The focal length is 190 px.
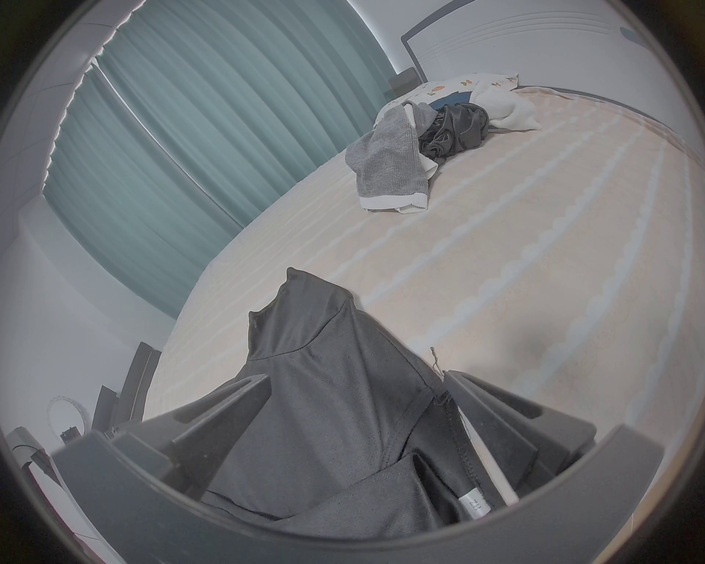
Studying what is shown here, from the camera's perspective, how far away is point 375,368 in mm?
153

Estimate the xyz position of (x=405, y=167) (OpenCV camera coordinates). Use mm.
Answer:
(83, -179, 267)

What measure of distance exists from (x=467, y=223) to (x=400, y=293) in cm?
12.0

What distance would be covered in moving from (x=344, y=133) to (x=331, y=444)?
1.629 meters

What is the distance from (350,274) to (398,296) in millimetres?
85

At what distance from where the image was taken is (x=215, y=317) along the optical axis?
0.458m

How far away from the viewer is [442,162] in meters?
0.305

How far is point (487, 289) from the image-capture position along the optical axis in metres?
0.146

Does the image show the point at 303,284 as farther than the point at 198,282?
No

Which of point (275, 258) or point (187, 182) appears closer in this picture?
point (275, 258)

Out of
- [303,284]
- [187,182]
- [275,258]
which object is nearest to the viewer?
[303,284]

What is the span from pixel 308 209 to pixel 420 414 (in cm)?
56.1

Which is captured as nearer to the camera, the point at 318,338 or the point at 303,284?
the point at 318,338

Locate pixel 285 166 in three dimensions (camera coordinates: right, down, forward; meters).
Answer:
(-0.498, -0.861, 1.239)

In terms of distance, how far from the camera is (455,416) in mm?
103

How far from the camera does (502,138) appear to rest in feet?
0.858

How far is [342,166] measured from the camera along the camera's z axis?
2.219 feet

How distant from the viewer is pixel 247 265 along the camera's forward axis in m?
0.554

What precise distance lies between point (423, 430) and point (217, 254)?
195.8 cm

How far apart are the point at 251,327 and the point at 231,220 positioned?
148.9cm

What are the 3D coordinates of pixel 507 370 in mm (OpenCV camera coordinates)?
(109, 62, 103)

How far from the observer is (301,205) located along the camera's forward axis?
618mm

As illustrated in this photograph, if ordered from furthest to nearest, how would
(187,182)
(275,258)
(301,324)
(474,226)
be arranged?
(187,182)
(275,258)
(301,324)
(474,226)
